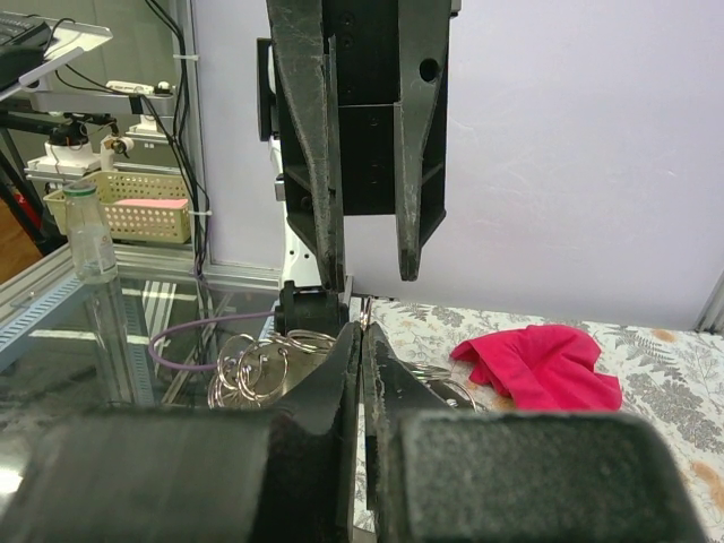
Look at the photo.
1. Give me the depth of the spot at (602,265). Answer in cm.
The depth is 85.0 centimeters.
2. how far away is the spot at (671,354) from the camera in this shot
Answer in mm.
That's 758 millimeters.
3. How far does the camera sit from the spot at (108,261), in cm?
77.6 centimeters.
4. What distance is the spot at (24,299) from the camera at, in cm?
It's about 71.3 centimeters away.
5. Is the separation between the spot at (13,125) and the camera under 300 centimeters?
Yes.
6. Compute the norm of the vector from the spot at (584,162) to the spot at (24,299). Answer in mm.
~964 millimeters
